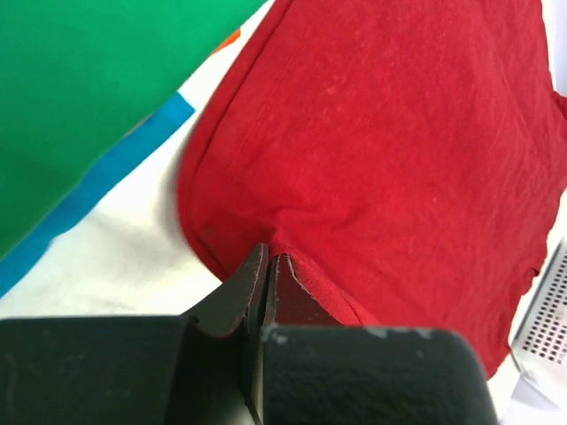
The spot at (448, 276) sits 40.3cm from the camera.
The direct distance between the spot at (408, 290) and the spot at (309, 72) works out to 24.0cm.
Along the camera's viewing axis, the spot at (239, 244) is 21.2cm out.
Of the spot at (175, 141) and the spot at (408, 290), the one nearer the lens is the spot at (175, 141).
Of the pair the spot at (309, 72) and the spot at (133, 272), the one farther out is the spot at (309, 72).
From the lens, the spot at (236, 48) is about 19.1cm away.
The segment joining the spot at (239, 244) and the spot at (236, 48) has a length of 11.2cm.
